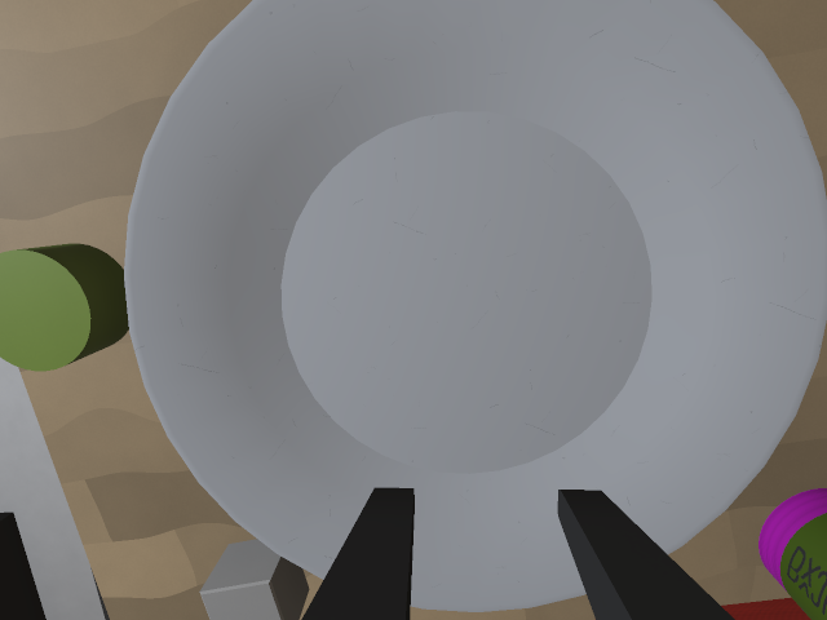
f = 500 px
<question>How much lateral travel brings the tool tip in line with the cylinder?
a. right: 0.151 m b. left: 0.151 m</question>
<answer>b.</answer>
<question>Compute the left/right, up/down and forward/back components of the move to the cube, in the hand frame.
a. left: 0.083 m, down: 0.104 m and forward: 0.099 m b. right: 0.083 m, down: 0.104 m and forward: 0.099 m c. left: 0.083 m, up: 0.104 m and forward: 0.099 m d. right: 0.083 m, up: 0.104 m and forward: 0.099 m</question>
<answer>a.</answer>
<question>How far must you still advance to be level with the cylinder?
a. 0.049 m b. 0.102 m</question>
<answer>b.</answer>
